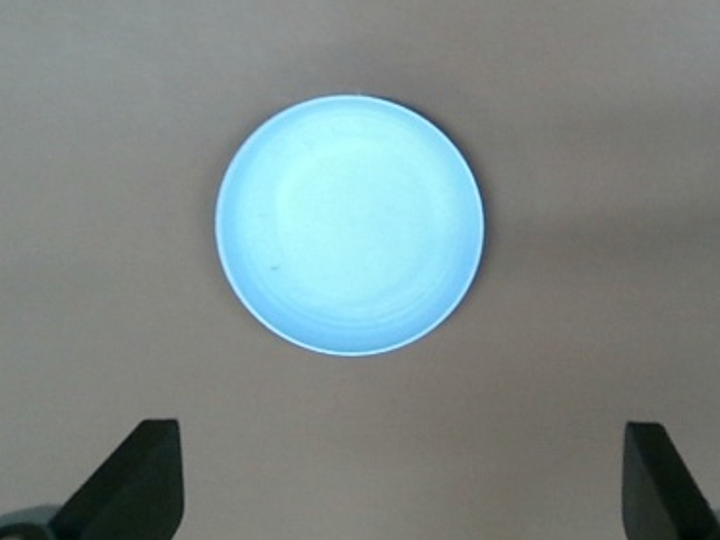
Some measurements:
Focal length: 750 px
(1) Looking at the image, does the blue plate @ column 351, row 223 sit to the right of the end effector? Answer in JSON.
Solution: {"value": false}
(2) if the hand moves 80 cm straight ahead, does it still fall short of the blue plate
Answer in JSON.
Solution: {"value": false}
